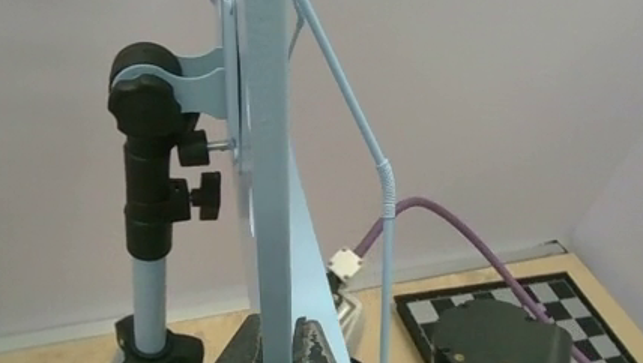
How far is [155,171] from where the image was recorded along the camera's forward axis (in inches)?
14.49

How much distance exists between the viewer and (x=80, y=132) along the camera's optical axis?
61.6 centimetres

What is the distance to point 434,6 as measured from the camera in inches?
27.09

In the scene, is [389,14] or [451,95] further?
[451,95]

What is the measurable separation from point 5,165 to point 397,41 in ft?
1.354

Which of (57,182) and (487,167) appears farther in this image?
(487,167)

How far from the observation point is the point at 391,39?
69.5 centimetres

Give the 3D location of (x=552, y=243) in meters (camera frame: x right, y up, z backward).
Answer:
(0.396, -0.108, -1.106)

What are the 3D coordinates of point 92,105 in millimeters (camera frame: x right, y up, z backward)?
(-213, 70, -603)

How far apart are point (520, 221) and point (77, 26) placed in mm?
731

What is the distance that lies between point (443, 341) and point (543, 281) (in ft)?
2.368

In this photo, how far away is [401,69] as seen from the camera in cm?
72.7

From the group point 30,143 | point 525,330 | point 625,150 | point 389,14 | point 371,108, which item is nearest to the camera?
point 525,330

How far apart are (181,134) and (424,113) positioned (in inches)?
18.56

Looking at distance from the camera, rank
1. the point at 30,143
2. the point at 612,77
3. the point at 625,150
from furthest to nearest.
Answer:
1. the point at 625,150
2. the point at 612,77
3. the point at 30,143

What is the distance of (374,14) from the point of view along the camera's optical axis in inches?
26.23

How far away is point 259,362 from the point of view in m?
0.108

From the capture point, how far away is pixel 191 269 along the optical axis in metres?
0.789

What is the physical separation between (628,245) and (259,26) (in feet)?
3.527

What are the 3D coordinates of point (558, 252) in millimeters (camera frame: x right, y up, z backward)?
(404, -123, -1099)

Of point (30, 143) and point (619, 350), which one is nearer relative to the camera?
point (30, 143)

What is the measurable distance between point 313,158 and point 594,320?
508 millimetres

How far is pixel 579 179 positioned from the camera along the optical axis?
1.013 meters
